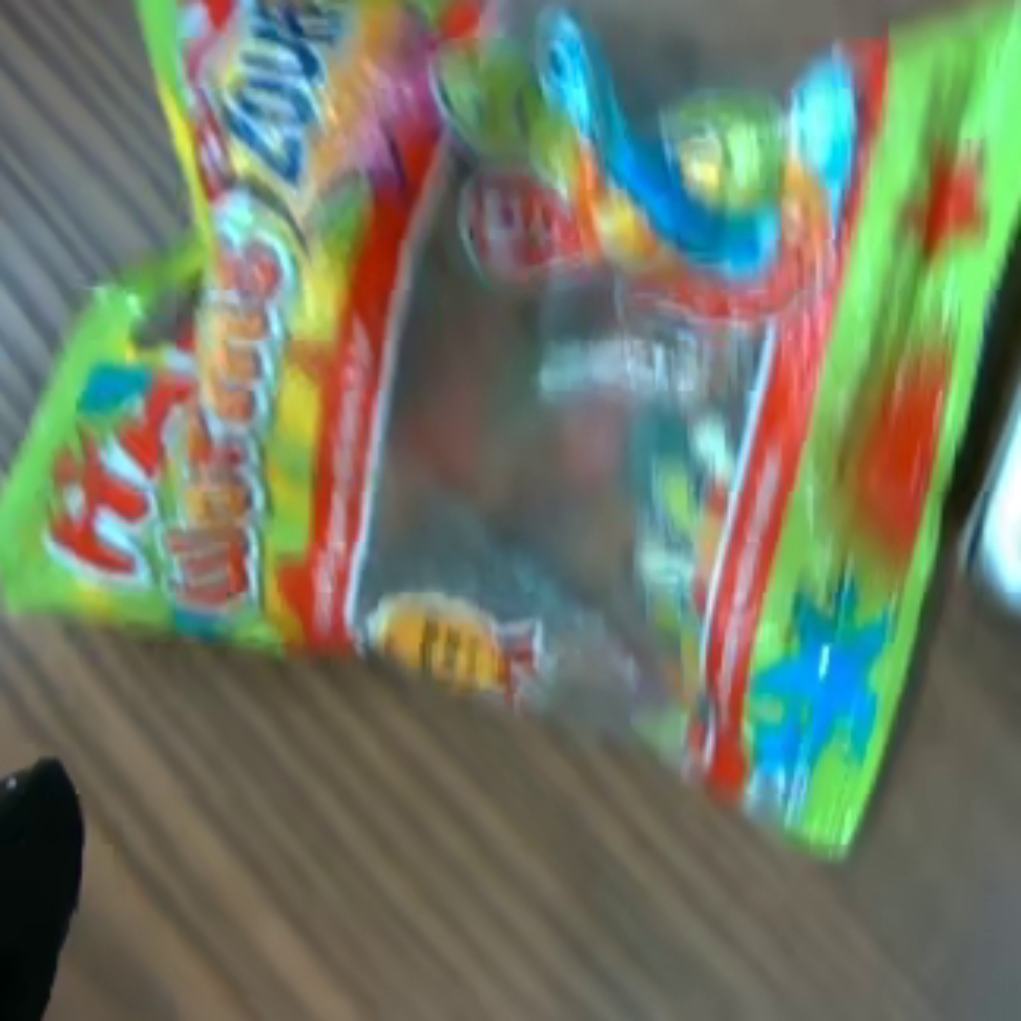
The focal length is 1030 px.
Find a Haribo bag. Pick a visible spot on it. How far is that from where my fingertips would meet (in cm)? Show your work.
Where the fingertips would meet: pixel (568, 826), depth ≈ 9.5 cm
Haribo bag: pixel (512, 436), depth ≈ 16.6 cm
Ahead = object depth - fingertip depth = 16.6 - 9.5 = 7.1 cm
Right of the fingertips ≈ -0.9 cm
Down from the fingertips ≈ -3.7 cm
Total distance = sqrt(ahead^2 + right^2 + down^2) = sqrt(7.1^2 + (-0.9)^2 + (-3.7)^2) = 8.1 cm
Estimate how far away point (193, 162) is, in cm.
16.6
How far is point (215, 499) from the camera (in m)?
0.16
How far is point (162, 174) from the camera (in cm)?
20.5
